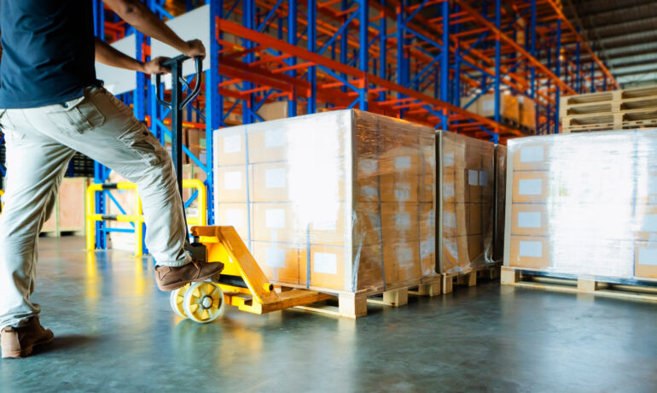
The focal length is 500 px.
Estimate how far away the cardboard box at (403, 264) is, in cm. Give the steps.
Endpoints: (400, 242), (400, 286)
True size ≈ 32.5 cm
Size in the image = 286 - 242 = 44 px
Distance from the camera = focal length × true size / size in the image = 500 × 32.5 / 44 = 369.3 cm
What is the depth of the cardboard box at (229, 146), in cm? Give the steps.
Endpoints: (229, 127), (229, 165)
True size ≈ 31.0 cm
Size in the image = 165 - 127 = 38 px
Distance from the camera = focal length × true size / size in the image = 500 × 31.0 / 38 = 407.9 cm
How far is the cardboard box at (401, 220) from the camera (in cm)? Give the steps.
Endpoints: (401, 202), (401, 245)
True size ≈ 32.0 cm
Size in the image = 245 - 202 = 43 px
Distance from the camera = focal length × true size / size in the image = 500 × 32.0 / 43 = 372.1 cm
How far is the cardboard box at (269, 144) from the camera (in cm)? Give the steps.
Endpoints: (247, 146), (286, 146)
True size ≈ 29.0 cm
Size in the image = 286 - 247 = 39 px
Distance from the camera = focal length × true size / size in the image = 500 × 29.0 / 39 = 371.8 cm
